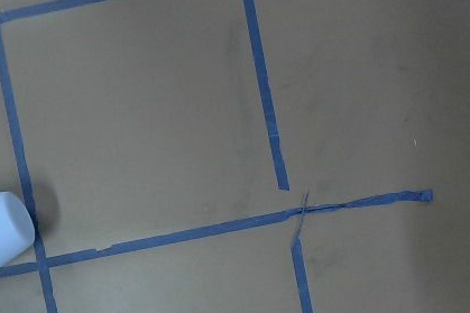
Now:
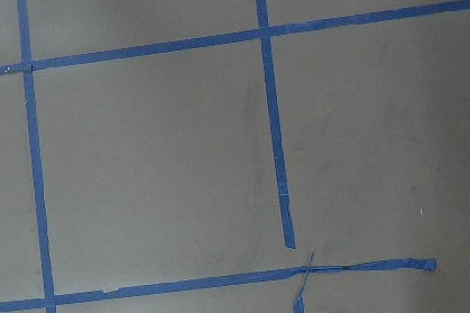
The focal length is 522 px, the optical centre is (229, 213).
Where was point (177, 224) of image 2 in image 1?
[166, 175]
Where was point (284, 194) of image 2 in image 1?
[274, 135]
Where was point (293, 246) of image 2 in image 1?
[286, 187]
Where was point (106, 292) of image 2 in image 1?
[98, 250]
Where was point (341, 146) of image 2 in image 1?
[329, 80]
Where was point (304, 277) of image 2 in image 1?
[300, 219]
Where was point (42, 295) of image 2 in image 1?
[33, 259]
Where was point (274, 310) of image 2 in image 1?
[272, 254]
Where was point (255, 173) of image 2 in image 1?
[242, 115]
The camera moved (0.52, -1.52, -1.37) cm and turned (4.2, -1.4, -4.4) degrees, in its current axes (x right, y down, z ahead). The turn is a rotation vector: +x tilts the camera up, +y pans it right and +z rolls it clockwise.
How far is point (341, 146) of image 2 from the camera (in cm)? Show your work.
Same point in image 1: (329, 80)
Lens distortion: small
With the camera's turn undone = (329, 80) rotated by (-4.2, 1.4, 4.4) degrees = (349, 128)
Parallax in y = 128 − 146 = -18 px
Pixels from centre = 128 − 213 = -85 px
Depth = (focal length × move down − pixels from centre × move ahead) / parallax = (522 × (-1.52) − (-85) × (-1.37)) / (-18) = (-793.44 − 116.45) / (-18) = -909.89 / (-18) = 50.5 cm
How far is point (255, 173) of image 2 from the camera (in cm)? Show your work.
Same point in image 1: (242, 115)
Lens distortion: small
With the camera's turn undone = (242, 115) rotated by (-4.2, 1.4, 4.4) degrees = (261, 156)
Parallax in y = 156 − 173 = -17 px
Pixels from centre = 156 − 213 = -57 px
Depth = (focal length × move down − pixels from centre × move ahead) / parallax = (522 × (-1.52) − (-57) × (-1.37)) / (-17) = (-793.44 − 78.09) / (-17) = -871.53 / (-17) = 51.3 cm
